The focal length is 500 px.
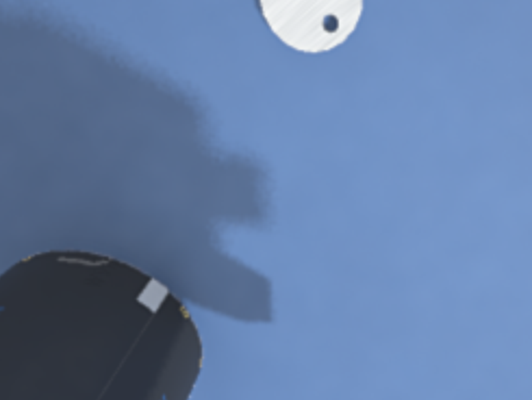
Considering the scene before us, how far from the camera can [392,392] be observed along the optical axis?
0.164 m

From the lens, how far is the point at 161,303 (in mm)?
152

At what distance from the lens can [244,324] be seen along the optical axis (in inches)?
6.44

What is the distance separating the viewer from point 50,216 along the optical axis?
0.526 ft

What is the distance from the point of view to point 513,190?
128 millimetres

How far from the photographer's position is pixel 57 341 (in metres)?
0.124

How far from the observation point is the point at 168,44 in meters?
0.133

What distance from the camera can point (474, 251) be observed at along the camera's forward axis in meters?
0.137

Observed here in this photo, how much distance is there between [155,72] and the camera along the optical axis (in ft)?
0.448
